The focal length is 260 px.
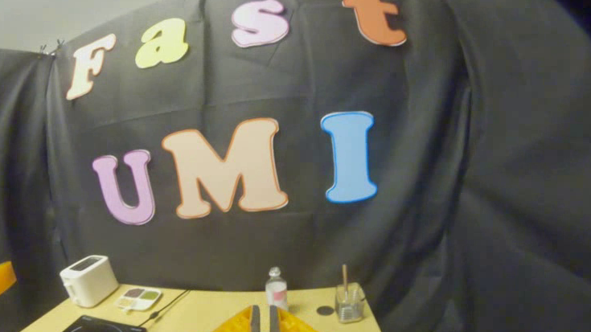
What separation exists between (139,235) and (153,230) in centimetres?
6.7

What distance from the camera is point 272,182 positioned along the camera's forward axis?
79.8 centimetres

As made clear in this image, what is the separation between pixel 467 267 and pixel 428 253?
7.29 inches

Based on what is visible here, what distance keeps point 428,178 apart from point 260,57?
2.373 ft

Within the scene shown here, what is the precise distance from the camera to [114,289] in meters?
0.75

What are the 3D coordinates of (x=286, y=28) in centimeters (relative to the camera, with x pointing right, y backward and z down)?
(-1.3, -79.8, -55.7)

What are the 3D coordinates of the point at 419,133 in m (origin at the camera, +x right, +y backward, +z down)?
(0.417, -0.796, -0.134)

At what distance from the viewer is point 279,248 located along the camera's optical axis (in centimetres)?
81.7

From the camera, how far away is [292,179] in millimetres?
807

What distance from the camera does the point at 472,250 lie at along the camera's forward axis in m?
0.69

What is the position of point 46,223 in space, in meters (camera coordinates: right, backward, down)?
(-1.087, -0.707, 0.235)

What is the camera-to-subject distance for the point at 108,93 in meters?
0.73

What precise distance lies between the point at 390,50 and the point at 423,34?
18.3cm

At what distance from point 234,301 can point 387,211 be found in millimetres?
632

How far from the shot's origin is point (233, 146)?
77.8cm

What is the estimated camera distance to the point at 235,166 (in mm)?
782

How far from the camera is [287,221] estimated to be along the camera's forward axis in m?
0.82

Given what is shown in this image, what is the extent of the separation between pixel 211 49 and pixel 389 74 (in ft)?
2.00
